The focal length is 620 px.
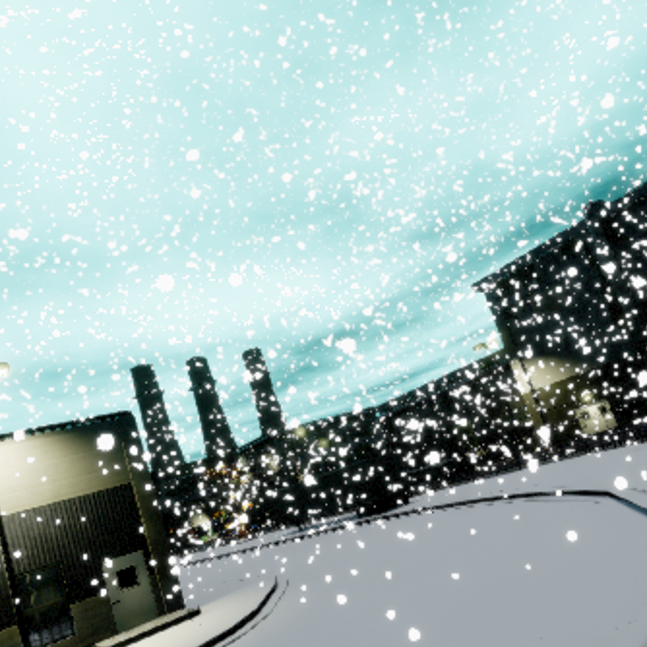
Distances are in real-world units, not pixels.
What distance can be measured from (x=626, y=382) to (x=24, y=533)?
4175cm

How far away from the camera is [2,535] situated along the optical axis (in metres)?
18.9

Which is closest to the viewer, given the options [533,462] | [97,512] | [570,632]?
[533,462]

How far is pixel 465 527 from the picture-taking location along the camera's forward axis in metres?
22.3

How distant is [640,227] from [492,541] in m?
31.0

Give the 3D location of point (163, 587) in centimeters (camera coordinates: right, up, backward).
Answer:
(-581, -980, -2218)

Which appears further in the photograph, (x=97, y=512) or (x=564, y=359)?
(x=564, y=359)

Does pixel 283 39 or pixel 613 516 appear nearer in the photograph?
pixel 283 39

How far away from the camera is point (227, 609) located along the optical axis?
65.5 ft

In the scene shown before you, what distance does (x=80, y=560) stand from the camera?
21.3 meters

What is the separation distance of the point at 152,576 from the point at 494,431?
42.8 meters

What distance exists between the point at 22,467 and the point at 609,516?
18.9m

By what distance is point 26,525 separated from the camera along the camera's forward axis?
20.9m

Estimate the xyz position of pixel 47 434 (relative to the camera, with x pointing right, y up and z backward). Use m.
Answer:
(-9.87, -4.16, -22.41)

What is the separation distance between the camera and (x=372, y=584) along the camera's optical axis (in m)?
17.4

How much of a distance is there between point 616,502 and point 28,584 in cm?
1882

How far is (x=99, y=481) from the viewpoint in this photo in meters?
22.7

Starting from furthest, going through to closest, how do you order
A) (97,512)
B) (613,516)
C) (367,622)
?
1. (97,512)
2. (613,516)
3. (367,622)

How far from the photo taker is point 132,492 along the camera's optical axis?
2315 centimetres

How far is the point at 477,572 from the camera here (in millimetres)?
14430

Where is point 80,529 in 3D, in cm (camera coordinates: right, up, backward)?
(-854, -742, -2169)

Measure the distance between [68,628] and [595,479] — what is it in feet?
62.5

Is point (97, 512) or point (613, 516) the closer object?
point (613, 516)
